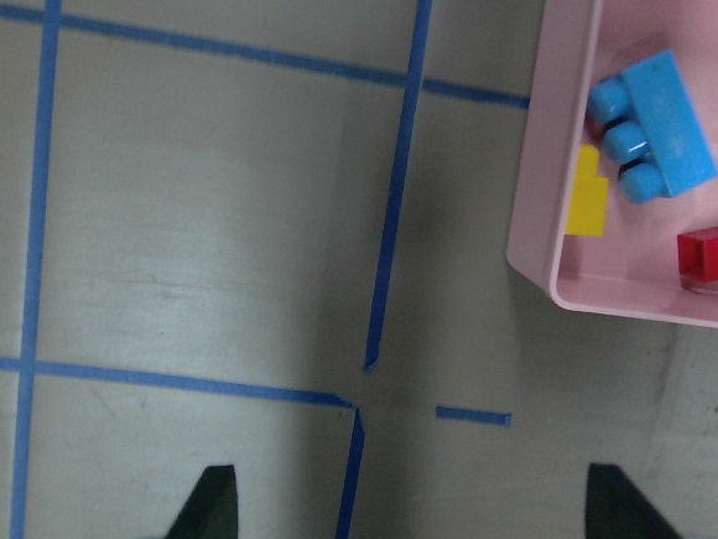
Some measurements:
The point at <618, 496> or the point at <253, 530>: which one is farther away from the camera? the point at <253, 530>
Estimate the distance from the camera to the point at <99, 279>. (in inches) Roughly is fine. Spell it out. sixteen inches
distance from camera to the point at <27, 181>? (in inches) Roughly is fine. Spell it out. fifteen inches
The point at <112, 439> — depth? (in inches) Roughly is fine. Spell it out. seventeen inches
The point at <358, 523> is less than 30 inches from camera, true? yes
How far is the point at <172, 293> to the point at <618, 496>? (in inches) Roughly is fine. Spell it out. thirteen inches
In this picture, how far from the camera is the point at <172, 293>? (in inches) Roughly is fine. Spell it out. sixteen inches
